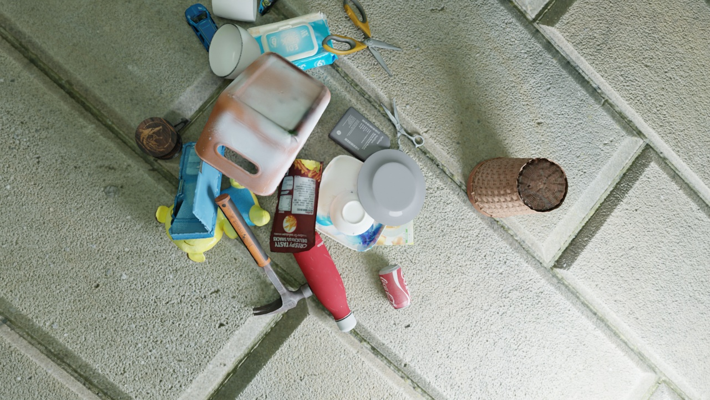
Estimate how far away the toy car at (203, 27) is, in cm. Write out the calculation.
Edge pixels: (186, 9), (210, 44)
Physical span ~ 9.5 cm
Apparent span = sqrt((210 - 186)**2 + (44 - 9)**2) = 42 px
Focal length ~ 510 px
Distance from the camera = focal length * physical span / apparent span = 510 * 9.5 / 42 = 115.4 cm
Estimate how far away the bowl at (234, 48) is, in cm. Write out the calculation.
Edge pixels: (210, 68), (249, 33)
Physical span ~ 11.2 cm
Apparent span = sqrt((249 - 210)**2 + (68 - 33)**2) = 52 px
Distance from the camera = focal length * physical span / apparent span = 510 * 11.2 / 52 = 109.8 cm
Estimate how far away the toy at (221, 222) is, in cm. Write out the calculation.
Edge pixels: (170, 240), (251, 191)
Physical span ~ 20.5 cm
Apparent span = sqrt((251 - 170)**2 + (240 - 191)**2) = 95 px
Distance from the camera = focal length * physical span / apparent span = 510 * 20.5 / 95 = 110.1 cm
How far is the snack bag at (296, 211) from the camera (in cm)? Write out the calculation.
Edge pixels: (301, 159), (292, 253)
Physical span ~ 20.8 cm
Apparent span = sqrt((301 - 292)**2 + (253 - 159)**2) = 94 px
Distance from the camera = focal length * physical span / apparent span = 510 * 20.8 / 94 = 112.9 cm
